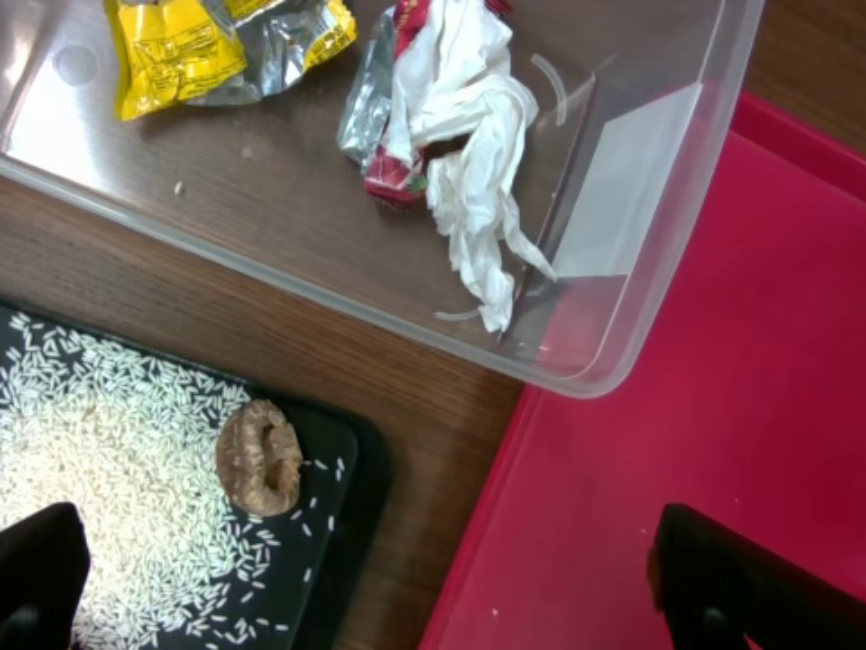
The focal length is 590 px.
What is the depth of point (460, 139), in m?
0.255
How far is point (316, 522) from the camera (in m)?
0.285
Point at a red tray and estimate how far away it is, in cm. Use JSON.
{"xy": [773, 423], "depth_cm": 32.2}
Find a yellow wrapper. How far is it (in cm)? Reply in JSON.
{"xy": [179, 51], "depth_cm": 25.1}
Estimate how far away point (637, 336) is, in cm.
20.3
